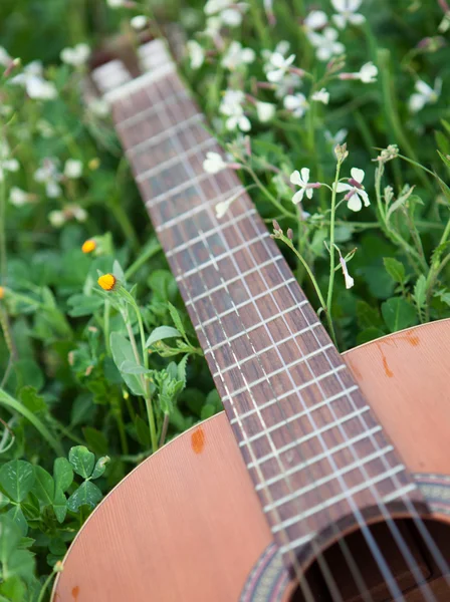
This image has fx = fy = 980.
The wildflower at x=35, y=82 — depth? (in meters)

0.631 m

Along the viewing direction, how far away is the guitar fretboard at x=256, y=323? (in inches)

19.5 in

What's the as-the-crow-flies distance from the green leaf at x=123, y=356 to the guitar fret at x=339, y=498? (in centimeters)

13.4 cm

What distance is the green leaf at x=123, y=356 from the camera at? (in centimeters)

49.7 cm

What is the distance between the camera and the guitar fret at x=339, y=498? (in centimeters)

43.5 cm

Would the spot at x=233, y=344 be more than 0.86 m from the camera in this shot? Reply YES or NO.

NO

